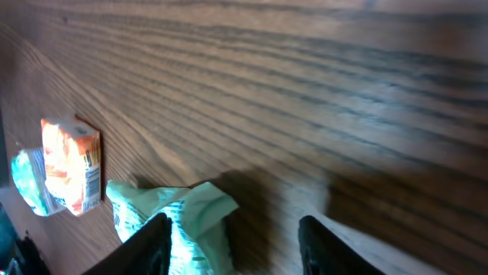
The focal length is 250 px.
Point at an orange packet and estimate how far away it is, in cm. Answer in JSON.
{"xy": [70, 137], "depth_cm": 19.0}
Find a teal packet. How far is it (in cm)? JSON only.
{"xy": [27, 161], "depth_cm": 26.1}
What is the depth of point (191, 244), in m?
0.109
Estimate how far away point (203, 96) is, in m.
0.132
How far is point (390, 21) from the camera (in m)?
0.079
